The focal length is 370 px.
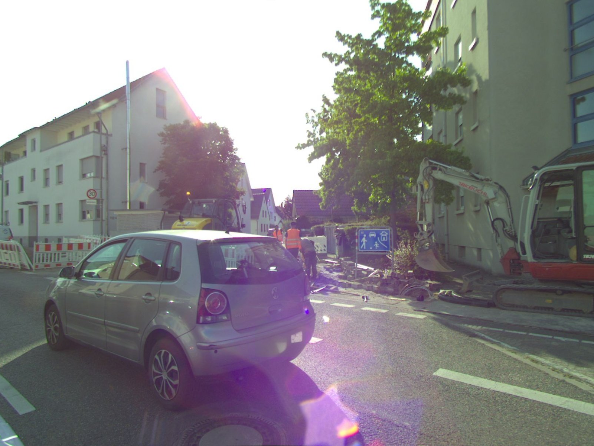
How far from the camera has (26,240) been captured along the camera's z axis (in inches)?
1169

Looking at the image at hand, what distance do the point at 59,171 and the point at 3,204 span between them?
40.1 ft

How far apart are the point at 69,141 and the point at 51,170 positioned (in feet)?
9.27

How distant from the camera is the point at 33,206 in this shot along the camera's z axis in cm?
2893

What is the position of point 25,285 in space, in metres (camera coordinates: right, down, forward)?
(-8.03, 1.80, 10.47)

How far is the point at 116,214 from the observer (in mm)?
21197

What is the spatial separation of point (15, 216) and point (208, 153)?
2030 centimetres

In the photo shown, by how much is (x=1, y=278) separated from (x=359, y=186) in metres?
12.7

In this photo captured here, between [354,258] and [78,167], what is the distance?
20.0m

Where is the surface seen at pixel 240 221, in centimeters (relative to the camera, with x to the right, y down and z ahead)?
(-225, -6, 1470)

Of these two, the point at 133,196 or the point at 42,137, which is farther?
the point at 42,137

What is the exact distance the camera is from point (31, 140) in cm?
2960

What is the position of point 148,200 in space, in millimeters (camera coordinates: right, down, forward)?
(-10838, -1631, 26460)

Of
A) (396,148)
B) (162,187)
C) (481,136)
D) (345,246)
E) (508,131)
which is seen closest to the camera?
(508,131)

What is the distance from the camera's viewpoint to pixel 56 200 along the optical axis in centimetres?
2631

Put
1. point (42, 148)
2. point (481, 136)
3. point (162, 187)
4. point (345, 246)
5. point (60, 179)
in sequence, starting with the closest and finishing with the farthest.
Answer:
point (481, 136), point (345, 246), point (162, 187), point (60, 179), point (42, 148)

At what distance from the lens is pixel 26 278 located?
12.3m

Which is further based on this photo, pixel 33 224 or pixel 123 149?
pixel 33 224

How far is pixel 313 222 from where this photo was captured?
2943cm

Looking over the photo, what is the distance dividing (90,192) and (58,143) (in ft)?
31.8

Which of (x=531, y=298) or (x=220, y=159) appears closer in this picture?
(x=531, y=298)

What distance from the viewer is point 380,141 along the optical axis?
1305 cm

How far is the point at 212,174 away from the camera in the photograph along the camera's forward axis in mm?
24729
